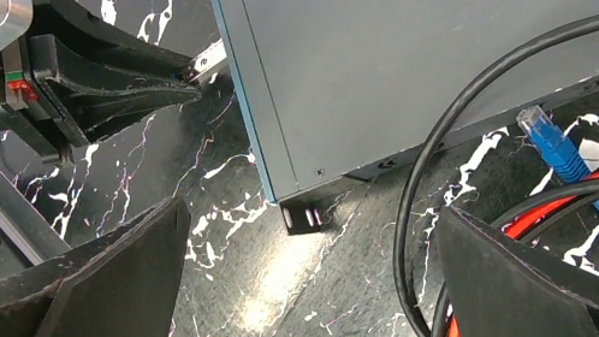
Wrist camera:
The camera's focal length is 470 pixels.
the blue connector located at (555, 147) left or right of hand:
right
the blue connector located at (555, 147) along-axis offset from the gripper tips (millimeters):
61
